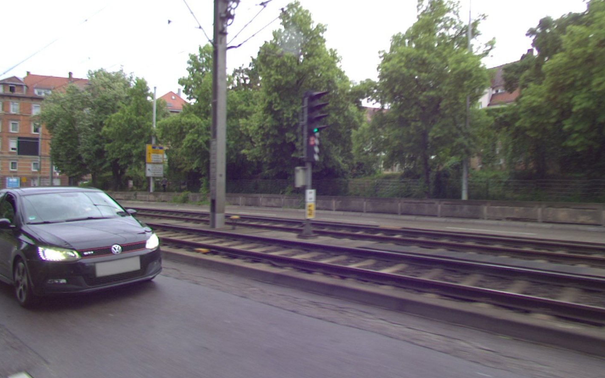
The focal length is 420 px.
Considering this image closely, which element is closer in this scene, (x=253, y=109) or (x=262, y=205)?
(x=262, y=205)

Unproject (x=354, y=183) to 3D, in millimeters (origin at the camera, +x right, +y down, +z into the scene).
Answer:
(4162, -476, 33185)

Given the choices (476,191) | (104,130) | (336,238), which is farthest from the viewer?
(104,130)

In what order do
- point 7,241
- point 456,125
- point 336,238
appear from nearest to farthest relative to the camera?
point 7,241 → point 336,238 → point 456,125

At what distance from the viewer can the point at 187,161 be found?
3437 centimetres

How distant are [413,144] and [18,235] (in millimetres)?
17319

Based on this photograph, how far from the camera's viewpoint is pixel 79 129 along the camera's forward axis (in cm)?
4782

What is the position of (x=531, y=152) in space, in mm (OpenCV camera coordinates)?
(13201, -2029, 23631)

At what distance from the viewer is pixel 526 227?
15960 mm

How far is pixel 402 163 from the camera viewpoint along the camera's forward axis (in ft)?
80.2

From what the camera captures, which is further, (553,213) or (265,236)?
(553,213)

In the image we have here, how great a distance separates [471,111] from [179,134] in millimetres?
23286

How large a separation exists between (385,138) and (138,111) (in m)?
28.1

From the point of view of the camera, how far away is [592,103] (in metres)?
15.3

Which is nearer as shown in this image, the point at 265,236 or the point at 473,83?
the point at 265,236

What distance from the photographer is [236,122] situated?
36070 mm

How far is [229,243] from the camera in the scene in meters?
10.6

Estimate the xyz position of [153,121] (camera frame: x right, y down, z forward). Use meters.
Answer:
(-14.89, -6.59, 42.95)

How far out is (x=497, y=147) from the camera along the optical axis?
27645mm

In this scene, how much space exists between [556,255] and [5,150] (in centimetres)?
9181

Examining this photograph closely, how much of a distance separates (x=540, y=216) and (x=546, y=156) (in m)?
7.86

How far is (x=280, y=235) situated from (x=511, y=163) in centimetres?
1747

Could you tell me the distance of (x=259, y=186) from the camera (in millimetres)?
36489
